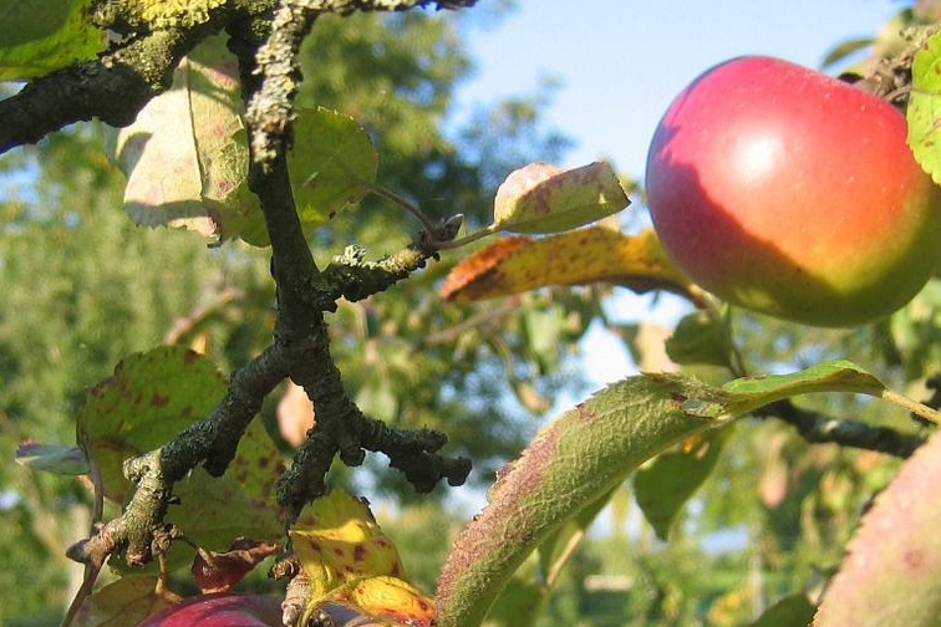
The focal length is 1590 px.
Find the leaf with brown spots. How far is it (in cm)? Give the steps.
Position in the image: (566, 264)
Edge pixels: (449, 274), (672, 261)
Size in pixels = √((672 - 449)² + (274 - 261)²) = 223 px
Actual size ≈ 5.6 cm
Distance = focal length × actual size / size in pixels = 1590 × 5.6 / 223 = 39.9 cm
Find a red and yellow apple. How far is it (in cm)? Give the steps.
Position in the image: (797, 194)
Edge pixels: (660, 123), (936, 270)
Size in pixels = √((936 - 660)² + (270 - 123)²) = 313 px
Actual size ≈ 7.3 cm
Distance = focal length × actual size / size in pixels = 1590 × 7.3 / 313 = 37.1 cm
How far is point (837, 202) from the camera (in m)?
0.359
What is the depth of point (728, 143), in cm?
36.8
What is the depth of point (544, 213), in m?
0.306
